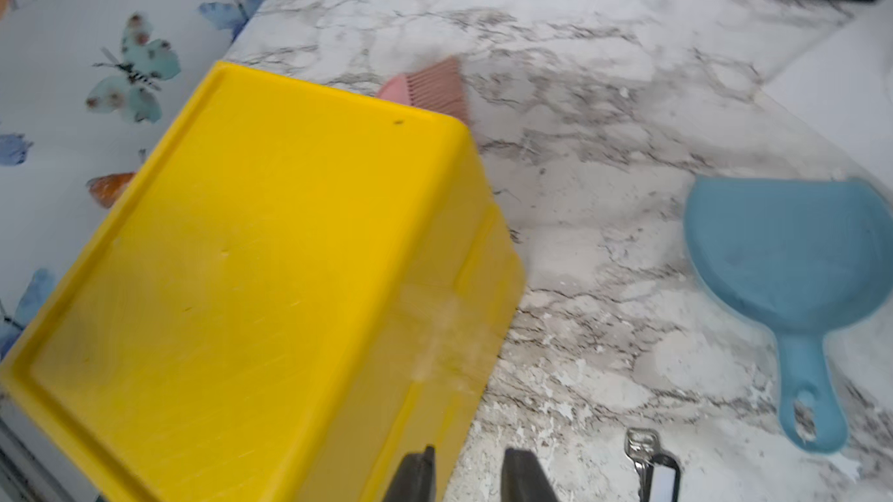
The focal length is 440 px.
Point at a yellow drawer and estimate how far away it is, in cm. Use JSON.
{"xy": [263, 338], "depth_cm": 19.4}
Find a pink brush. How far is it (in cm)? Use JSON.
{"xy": [433, 91], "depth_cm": 51.6}
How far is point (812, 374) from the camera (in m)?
0.296
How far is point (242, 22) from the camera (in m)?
0.756
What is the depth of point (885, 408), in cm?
29.7
